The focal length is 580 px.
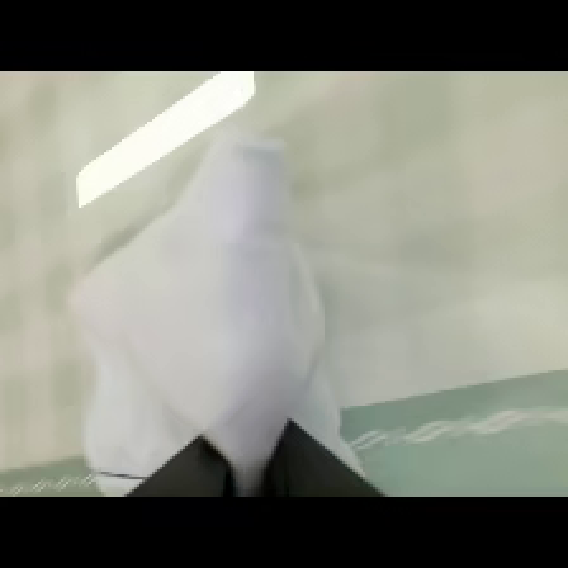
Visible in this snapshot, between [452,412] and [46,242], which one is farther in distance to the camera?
[46,242]

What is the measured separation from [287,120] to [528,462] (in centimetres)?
22.0

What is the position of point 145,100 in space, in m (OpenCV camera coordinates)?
(-0.071, -0.153, 0.412)

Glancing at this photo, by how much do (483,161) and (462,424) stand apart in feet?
0.410

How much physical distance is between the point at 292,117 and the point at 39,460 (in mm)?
341

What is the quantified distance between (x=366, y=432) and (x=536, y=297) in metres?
0.108

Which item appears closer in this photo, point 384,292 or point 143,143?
point 384,292

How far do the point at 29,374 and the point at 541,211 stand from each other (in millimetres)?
409

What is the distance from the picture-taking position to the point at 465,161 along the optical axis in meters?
0.275

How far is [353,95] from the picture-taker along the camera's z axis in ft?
1.020

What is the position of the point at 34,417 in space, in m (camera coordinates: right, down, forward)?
(-0.180, 0.085, 0.493)

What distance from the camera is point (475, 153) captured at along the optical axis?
0.893 ft

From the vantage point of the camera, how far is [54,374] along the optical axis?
1.566 ft

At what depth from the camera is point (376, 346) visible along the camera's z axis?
30.7 centimetres

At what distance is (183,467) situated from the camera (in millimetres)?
147

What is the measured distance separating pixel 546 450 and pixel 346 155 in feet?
0.575

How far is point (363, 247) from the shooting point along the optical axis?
310 mm

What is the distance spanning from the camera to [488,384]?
10.76 inches

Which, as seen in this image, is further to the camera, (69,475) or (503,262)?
(69,475)

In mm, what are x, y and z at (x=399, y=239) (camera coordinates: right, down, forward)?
(78, -39, 298)

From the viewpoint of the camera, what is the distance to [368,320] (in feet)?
1.016
